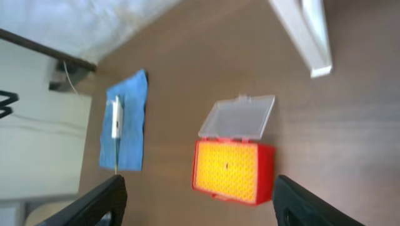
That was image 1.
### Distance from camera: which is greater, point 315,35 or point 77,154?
point 77,154

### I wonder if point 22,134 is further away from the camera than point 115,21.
Yes.

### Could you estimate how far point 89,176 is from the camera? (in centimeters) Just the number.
82.9

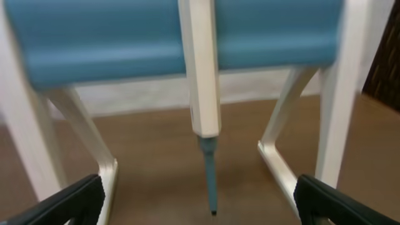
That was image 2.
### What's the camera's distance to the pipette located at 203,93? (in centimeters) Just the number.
16.7

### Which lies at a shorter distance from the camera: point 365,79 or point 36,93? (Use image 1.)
point 365,79

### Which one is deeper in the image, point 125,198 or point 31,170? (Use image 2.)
point 125,198

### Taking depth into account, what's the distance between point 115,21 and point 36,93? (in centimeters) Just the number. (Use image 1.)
109.6

